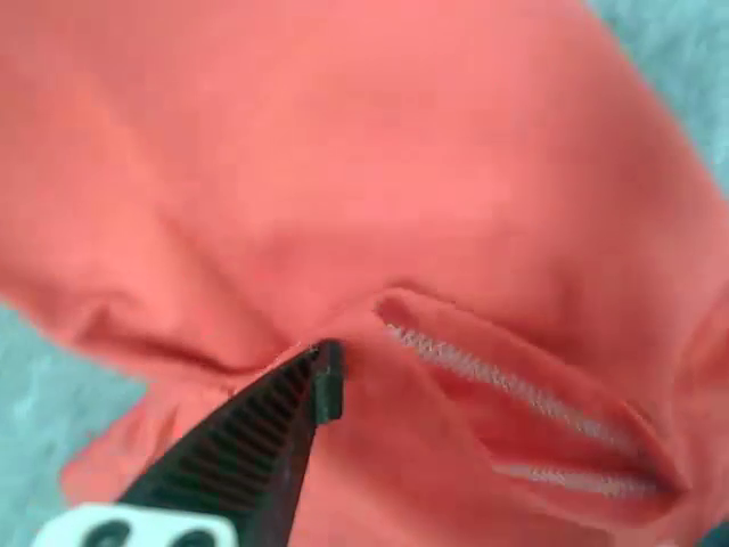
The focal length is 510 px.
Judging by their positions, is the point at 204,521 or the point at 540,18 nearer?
the point at 204,521

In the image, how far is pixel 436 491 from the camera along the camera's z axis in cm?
13.9

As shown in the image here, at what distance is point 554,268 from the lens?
0.13m

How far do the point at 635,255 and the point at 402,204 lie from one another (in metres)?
0.06

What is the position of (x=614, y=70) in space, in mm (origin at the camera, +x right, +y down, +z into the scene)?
(62, -53, 134)

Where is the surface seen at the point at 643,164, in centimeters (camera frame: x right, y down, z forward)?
(6.7, -2.8, 13.0)

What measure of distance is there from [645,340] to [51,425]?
160 mm

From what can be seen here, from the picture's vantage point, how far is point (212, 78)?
0.418ft

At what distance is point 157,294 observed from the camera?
4.96 inches

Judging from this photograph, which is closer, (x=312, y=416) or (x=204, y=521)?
(x=204, y=521)

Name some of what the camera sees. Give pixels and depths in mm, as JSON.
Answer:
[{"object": "stitched hem", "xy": [513, 393], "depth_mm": 137}]

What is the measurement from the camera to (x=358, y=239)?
13.1 centimetres

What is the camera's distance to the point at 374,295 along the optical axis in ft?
0.43

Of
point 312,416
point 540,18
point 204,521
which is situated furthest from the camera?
point 540,18

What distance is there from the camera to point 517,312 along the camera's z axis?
0.13 meters

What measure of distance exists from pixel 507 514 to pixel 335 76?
0.12 m

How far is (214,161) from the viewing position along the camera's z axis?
12.7cm

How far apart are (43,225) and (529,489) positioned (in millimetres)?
141
